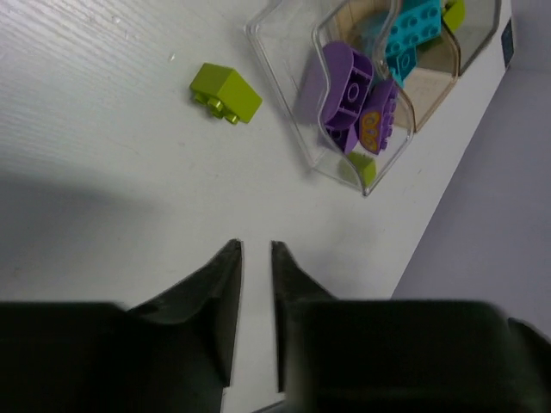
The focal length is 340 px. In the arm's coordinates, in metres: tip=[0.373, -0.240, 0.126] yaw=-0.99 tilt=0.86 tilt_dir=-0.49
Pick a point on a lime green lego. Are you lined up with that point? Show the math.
Lime green lego: pixel (219, 88)
Spot straight below the gripper: (141, 177)
Error right in the image ≈ 0.043 m
Error up in the image ≈ 0.053 m
Image right, in the arm's axes = (cos(yaw), sin(yaw)) = (cos(-0.99), sin(-0.99)) = (0.549, -0.836)
Image up, in the arm's axes = (-sin(yaw), cos(yaw)) = (0.836, 0.549)
Move = error right * image right + error up * image up = 0.043 * (0.549, -0.836) + 0.053 * (0.836, 0.549) = (0.068, -0.007) m
New position = tip + move = (0.373, -0.240) + (0.068, -0.007) = (0.441, -0.247) m
Length of the move = sqrt(0.068^2 + (-0.007)^2) = 0.068 m
Lined up (within 0.02 m)? 0.068 >= 0.02, so no
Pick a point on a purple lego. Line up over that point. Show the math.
Purple lego: pixel (375, 120)
Spot straight below the gripper: (141, 177)
Error right in the image ≈ 0.177 m
Error up in the image ≈ 0.015 m
Image right, in the arm's axes = (cos(yaw), sin(yaw)) = (cos(-0.99), sin(-0.99)) = (0.549, -0.836)
Image up, in the arm's axes = (-sin(yaw), cos(yaw)) = (0.836, 0.549)
Move = error right * image right + error up * image up = 0.177 * (0.549, -0.836) + 0.015 * (0.836, 0.549) = (0.110, -0.140) m
New position = tip + move = (0.373, -0.240) + (0.110, -0.140) = (0.483, -0.380) m
Length of the move = sqrt(0.110^2 + (-0.140)^2) = 0.178 m
Lined up before the move (within 0.02 m)? 0.178 >= 0.02, so no
